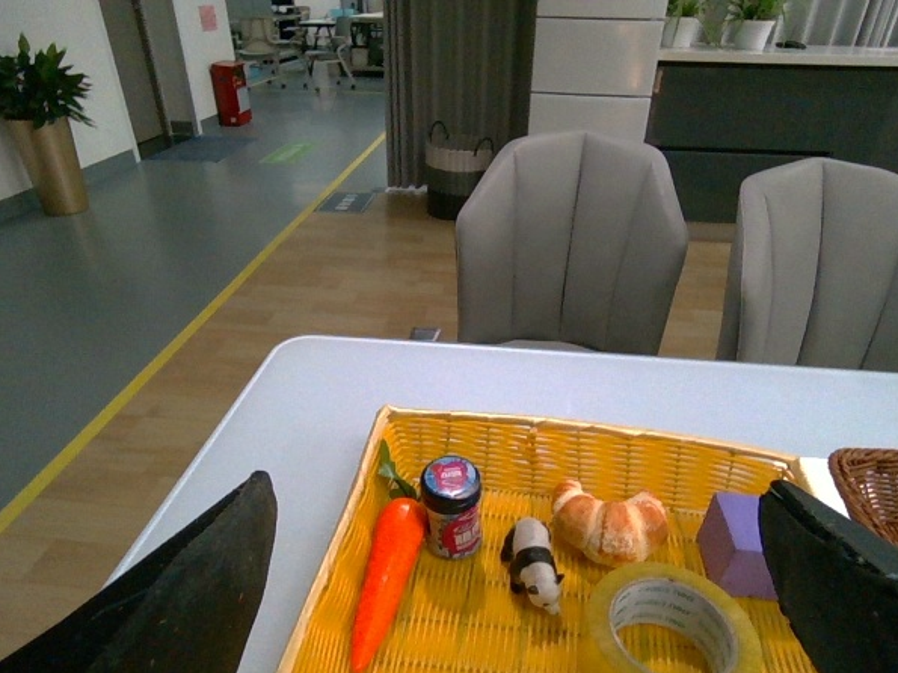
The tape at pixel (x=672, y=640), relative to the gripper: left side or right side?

right

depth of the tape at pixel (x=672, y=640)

~443 mm

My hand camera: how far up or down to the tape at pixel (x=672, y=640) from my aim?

325 mm down

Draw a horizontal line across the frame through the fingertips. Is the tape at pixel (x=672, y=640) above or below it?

below

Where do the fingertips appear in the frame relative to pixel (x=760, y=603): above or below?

above

